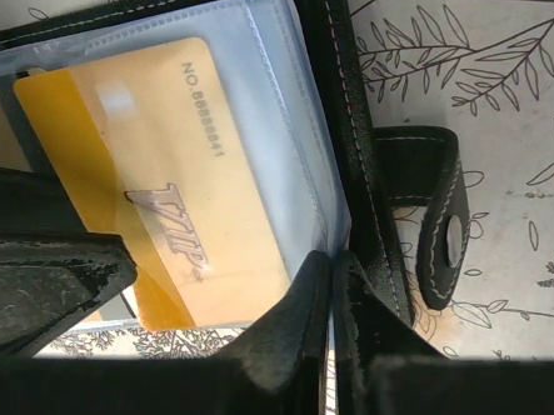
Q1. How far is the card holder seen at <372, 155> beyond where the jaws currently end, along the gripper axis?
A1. Along the tool axis, the card holder sits beyond the tool tip by 0.9cm.

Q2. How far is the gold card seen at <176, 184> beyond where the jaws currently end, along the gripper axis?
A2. Along the tool axis, the gold card seen at <176, 184> sits beyond the tool tip by 1.2cm.

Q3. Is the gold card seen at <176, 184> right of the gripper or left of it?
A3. Compared with the jaws, the gold card seen at <176, 184> is off to the left.

